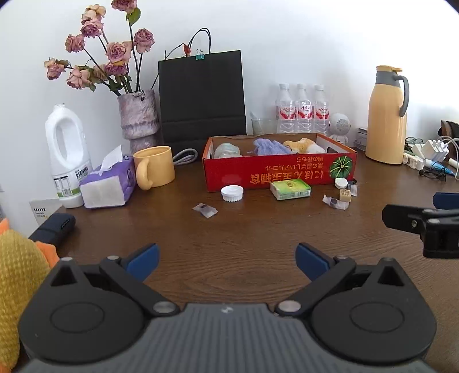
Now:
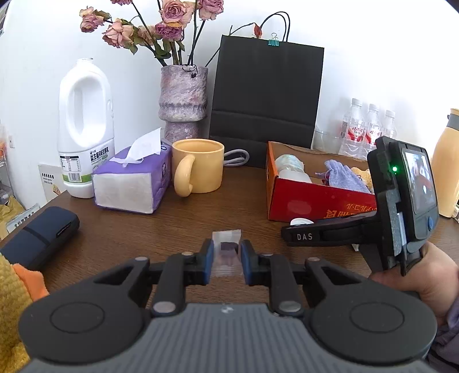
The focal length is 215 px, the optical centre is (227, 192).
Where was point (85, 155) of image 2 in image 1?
[72, 174]
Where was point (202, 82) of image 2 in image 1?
[151, 102]
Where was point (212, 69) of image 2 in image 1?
[156, 90]
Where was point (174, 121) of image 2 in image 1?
[135, 138]
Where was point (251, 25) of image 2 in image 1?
[180, 46]
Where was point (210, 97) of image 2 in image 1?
[159, 113]
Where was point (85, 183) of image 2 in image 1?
[75, 195]
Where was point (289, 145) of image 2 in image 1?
[227, 136]
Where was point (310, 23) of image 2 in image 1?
[231, 29]
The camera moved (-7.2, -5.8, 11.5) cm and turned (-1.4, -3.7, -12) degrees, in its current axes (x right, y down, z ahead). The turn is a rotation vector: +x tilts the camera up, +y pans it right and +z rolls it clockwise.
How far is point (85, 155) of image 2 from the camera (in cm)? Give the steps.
Same point in image 1: (72, 174)
Lens distortion: too large to triangulate
Depth by eye ≈ 28.8 cm
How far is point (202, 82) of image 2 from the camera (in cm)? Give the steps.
Same point in image 1: (151, 102)
Lens distortion: too large to triangulate
Depth by eye ≈ 49.6 cm
